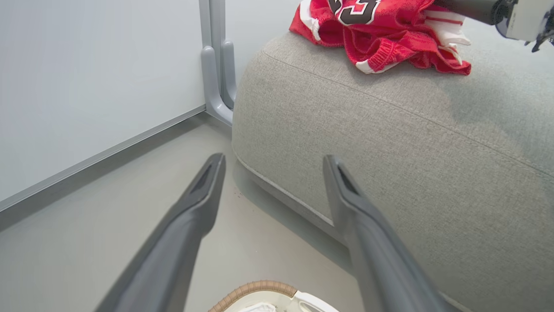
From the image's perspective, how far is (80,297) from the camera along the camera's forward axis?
379 mm

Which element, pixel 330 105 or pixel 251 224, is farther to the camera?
pixel 251 224

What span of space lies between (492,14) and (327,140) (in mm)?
224

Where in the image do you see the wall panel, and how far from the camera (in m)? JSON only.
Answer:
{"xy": [46, 77], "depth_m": 0.393}

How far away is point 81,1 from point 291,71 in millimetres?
374

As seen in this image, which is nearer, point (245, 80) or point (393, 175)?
point (393, 175)

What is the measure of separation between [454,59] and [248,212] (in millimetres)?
462

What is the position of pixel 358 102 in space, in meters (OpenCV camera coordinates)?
(0.109, -0.071, 0.329)

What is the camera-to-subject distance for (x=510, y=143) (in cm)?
26.6

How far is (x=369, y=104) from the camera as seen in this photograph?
323 mm

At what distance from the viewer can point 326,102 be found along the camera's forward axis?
1.139 ft

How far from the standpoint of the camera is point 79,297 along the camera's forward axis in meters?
0.380

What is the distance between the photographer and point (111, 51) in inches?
18.10

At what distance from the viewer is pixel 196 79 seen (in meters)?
0.655

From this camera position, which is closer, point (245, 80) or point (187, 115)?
point (245, 80)

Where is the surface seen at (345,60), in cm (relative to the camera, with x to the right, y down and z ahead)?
(9.9, -13.7, 35.6)

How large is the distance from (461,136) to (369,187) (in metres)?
0.122

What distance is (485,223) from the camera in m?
0.275
